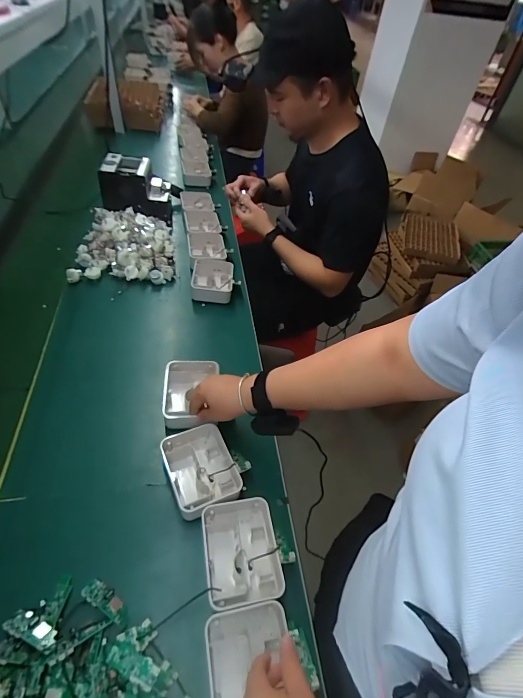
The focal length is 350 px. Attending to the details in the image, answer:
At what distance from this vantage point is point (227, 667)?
420mm

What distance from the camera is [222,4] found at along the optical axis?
1.337m

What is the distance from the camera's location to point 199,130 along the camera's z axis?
1470 mm

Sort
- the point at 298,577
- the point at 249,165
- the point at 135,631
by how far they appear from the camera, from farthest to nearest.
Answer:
the point at 249,165 → the point at 298,577 → the point at 135,631

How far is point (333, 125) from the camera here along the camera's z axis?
2.803ft

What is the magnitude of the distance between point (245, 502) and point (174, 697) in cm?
22.2

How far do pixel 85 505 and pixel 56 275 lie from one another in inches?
22.19

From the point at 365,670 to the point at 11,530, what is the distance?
1.523ft

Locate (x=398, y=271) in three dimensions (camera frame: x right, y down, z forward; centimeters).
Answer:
(73.5, -41.7, 188.7)

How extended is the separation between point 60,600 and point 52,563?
0.048 m

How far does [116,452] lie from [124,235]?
0.576 metres

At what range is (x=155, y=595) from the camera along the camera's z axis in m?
0.463

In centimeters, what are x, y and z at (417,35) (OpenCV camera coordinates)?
(89.4, -179.6, 202.2)

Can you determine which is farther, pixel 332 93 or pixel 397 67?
pixel 397 67

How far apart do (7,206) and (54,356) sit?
58.9 cm

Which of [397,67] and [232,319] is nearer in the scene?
[232,319]

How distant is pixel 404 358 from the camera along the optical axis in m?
0.395

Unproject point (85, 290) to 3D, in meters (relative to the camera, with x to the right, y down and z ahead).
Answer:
(-0.409, -0.135, 0.819)

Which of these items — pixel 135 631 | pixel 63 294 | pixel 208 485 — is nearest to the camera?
pixel 135 631

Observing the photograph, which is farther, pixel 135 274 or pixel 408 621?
pixel 135 274

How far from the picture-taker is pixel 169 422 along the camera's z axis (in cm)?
62.1

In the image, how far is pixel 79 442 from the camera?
0.597 meters

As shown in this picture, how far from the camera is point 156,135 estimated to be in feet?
4.899
